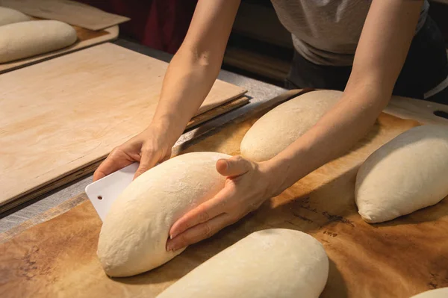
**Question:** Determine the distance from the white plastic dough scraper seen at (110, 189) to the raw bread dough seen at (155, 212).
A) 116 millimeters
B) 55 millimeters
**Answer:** A)

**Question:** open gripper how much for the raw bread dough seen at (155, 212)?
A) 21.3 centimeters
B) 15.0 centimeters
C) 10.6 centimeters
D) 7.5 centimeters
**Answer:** C)

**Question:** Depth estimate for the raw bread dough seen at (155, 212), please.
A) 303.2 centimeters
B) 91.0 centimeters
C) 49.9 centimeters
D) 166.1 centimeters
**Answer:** B)

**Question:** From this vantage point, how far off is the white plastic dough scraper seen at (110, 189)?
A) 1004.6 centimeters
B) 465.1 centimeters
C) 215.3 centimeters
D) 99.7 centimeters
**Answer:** D)

